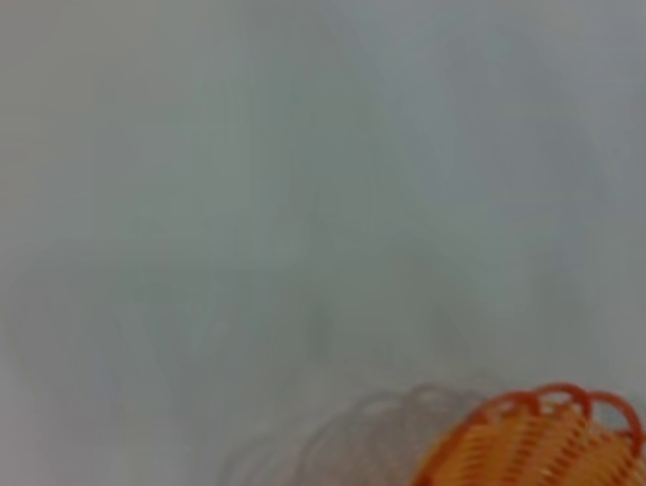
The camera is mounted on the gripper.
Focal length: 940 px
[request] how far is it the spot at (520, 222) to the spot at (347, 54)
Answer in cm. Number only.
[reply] 11.7
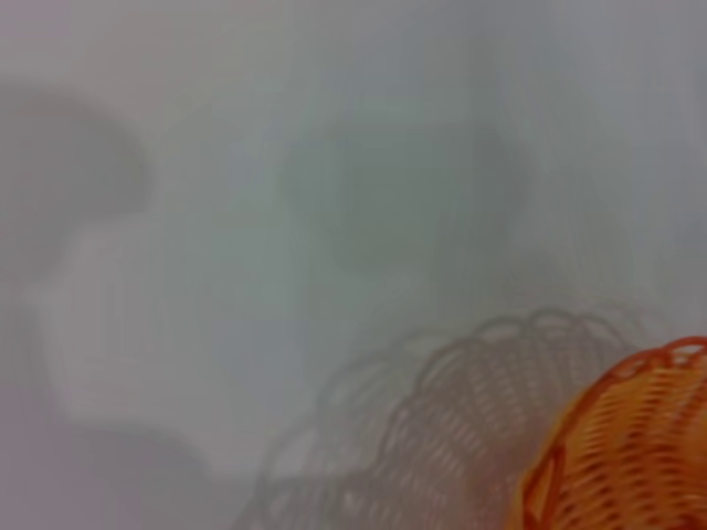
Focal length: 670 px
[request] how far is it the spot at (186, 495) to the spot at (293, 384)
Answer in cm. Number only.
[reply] 4.4
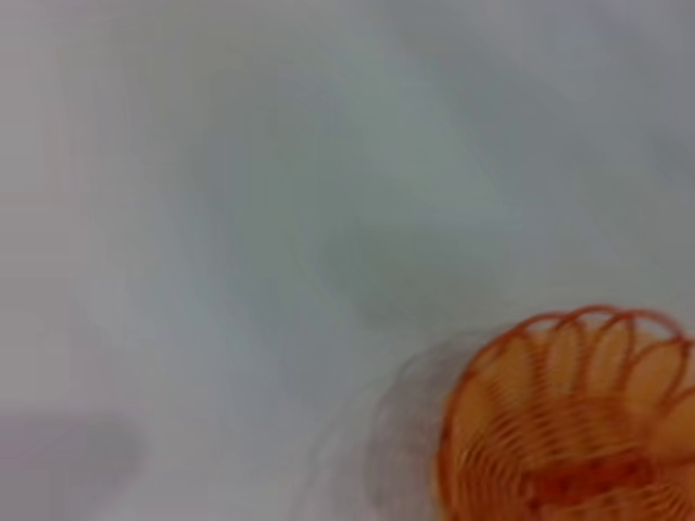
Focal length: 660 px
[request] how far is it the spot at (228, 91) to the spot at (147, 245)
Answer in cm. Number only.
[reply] 11.1
